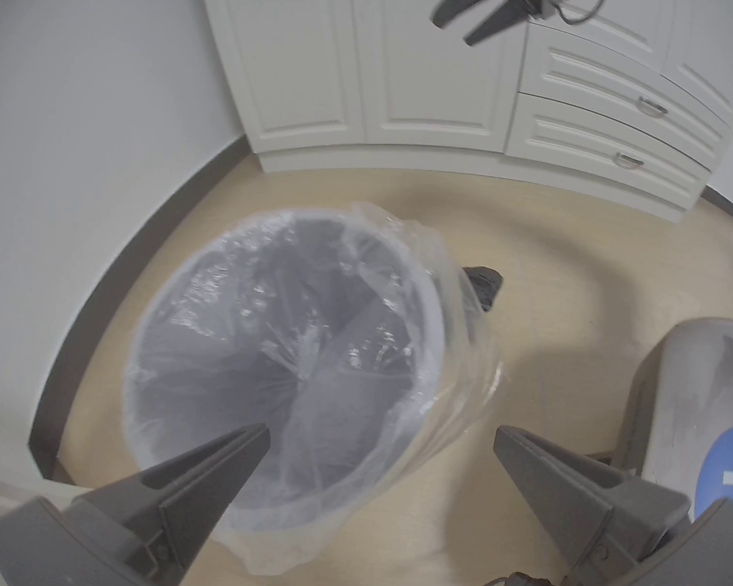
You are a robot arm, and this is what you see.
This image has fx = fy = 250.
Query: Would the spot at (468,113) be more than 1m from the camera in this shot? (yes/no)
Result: no
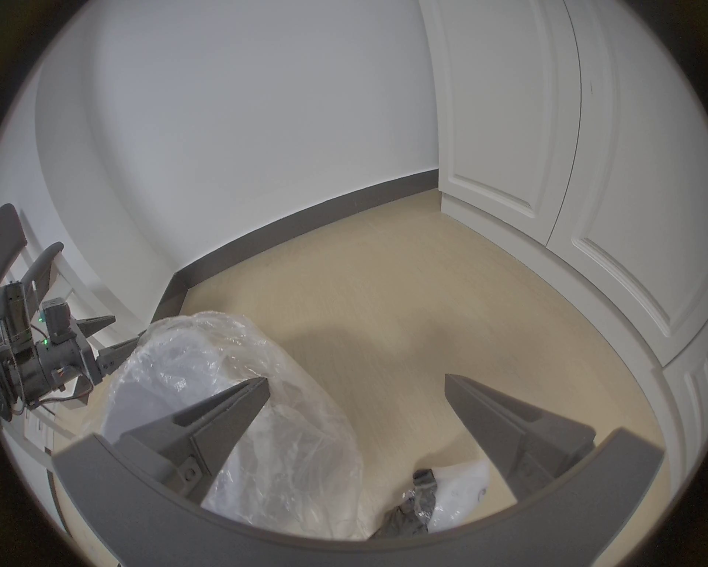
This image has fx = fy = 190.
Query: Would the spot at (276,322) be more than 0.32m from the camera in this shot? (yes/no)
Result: yes
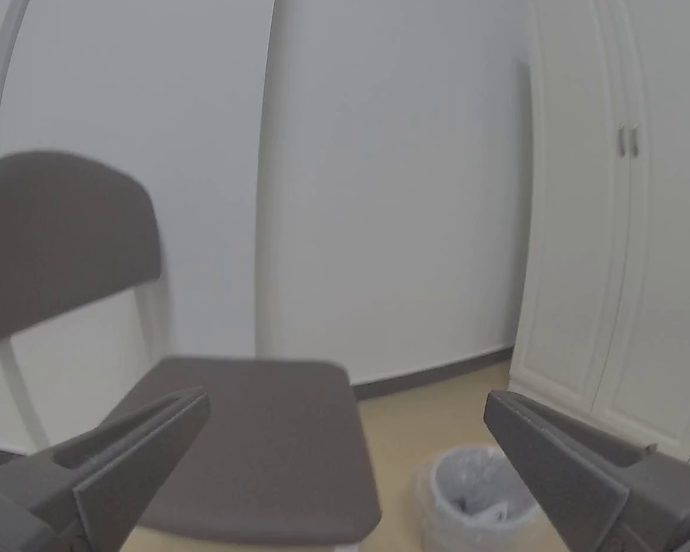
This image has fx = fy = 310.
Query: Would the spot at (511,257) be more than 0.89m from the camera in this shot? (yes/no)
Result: yes
